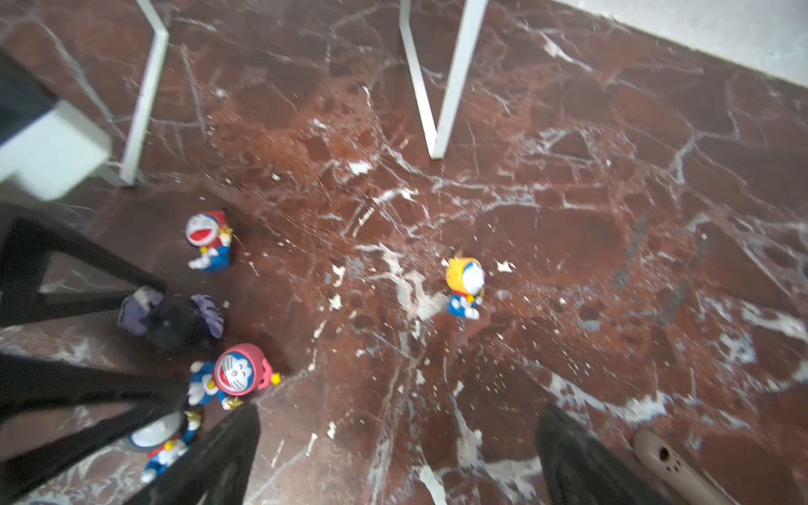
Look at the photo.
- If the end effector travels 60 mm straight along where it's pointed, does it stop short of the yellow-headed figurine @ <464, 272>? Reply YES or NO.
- YES
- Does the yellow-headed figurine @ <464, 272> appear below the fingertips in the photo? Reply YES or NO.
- NO
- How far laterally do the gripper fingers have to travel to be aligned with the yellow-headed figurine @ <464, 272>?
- right: 54 mm
